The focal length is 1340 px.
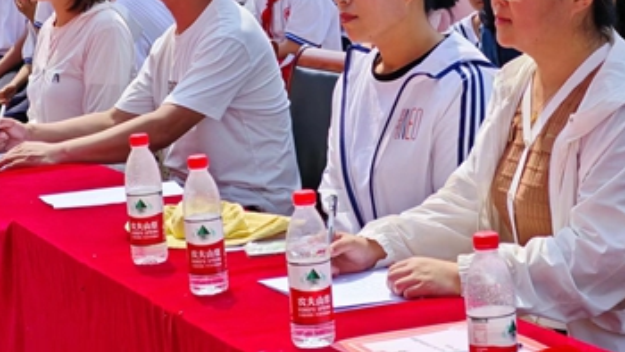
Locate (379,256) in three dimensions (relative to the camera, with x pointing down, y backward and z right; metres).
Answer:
(0.15, -2.54, 0.13)

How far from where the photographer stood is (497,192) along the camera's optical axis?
100 inches

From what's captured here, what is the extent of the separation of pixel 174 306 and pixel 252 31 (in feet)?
5.47

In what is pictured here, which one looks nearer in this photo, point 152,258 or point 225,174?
point 152,258

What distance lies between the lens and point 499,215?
257 cm

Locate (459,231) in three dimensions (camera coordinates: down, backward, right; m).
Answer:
(0.11, -2.63, 0.29)

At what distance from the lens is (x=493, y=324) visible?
1710 mm

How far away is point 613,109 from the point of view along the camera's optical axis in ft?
7.30

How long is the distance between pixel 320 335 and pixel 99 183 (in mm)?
1547

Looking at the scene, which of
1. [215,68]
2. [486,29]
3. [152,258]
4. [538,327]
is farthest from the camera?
[486,29]

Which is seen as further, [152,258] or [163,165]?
[163,165]

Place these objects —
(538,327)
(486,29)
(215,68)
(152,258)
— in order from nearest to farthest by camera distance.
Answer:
(538,327) → (152,258) → (215,68) → (486,29)

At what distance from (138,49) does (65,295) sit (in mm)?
2839

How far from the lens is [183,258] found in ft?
8.68

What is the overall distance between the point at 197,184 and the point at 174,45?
5.12 ft

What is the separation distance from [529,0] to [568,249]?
0.46m

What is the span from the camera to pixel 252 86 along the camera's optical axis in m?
3.85

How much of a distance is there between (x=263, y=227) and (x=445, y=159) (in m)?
0.45

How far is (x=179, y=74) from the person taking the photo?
3904 millimetres

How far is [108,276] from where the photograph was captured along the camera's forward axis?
2.54m

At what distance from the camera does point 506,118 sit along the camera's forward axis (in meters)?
2.56

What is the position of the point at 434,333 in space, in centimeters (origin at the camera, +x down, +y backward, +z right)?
(24, -207, 19)

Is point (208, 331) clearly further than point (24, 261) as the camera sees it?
No
